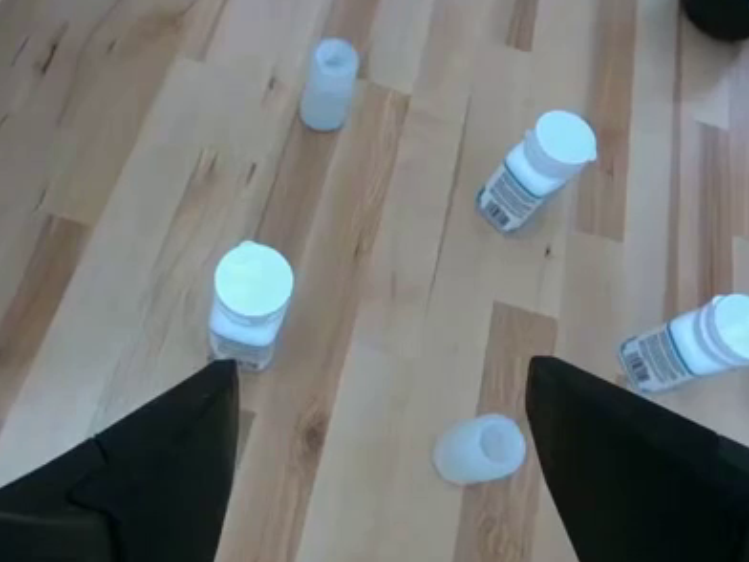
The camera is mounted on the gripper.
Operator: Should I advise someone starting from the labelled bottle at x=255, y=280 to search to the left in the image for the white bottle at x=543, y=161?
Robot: no
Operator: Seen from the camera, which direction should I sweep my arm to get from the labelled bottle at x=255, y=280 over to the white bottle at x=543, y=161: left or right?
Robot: right
